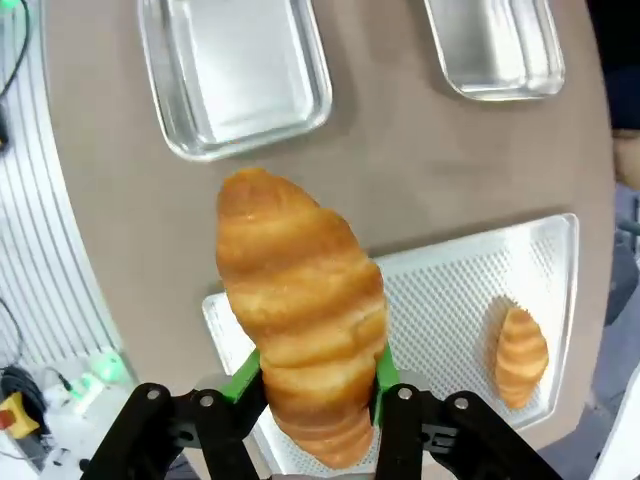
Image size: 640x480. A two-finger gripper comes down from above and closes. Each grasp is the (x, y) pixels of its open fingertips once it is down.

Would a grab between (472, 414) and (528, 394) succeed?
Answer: No

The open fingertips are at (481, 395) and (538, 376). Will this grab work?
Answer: Yes

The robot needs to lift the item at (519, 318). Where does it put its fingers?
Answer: [[494, 342], [543, 325]]

